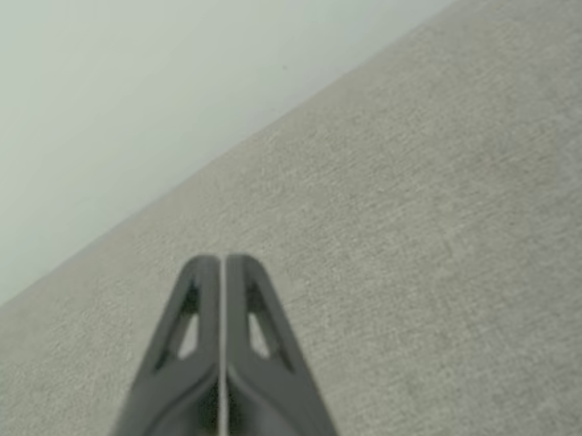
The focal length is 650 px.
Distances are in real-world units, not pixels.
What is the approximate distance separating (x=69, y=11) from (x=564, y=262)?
533 mm

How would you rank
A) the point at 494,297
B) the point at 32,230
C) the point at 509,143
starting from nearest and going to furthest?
1. the point at 494,297
2. the point at 509,143
3. the point at 32,230

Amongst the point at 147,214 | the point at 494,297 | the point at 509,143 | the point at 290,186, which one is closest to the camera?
the point at 494,297

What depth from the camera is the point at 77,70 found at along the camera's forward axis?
644mm

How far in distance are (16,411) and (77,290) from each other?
0.348 feet

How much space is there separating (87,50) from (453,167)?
0.45 metres

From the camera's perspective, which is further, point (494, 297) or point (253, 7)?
point (253, 7)

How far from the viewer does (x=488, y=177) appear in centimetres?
28.7

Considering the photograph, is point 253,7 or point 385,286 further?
point 253,7

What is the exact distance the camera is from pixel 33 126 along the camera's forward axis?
676mm

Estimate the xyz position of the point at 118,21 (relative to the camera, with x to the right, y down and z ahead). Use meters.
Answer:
(-0.169, -0.193, 0.619)

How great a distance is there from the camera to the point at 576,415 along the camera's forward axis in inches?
7.82

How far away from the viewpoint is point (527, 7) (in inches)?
14.77

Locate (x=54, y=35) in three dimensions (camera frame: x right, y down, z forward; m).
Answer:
(-0.235, -0.184, 0.623)

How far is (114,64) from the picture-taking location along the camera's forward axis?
641 mm

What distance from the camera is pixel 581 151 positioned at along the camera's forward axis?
26.8 centimetres

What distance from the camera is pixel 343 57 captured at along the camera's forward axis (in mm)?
648

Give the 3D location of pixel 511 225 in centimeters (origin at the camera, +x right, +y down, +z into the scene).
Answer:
(8.4, 0.3, 26.2)

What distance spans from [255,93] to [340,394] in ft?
1.52

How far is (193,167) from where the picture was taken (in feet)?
2.33

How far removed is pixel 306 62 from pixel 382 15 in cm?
8.4
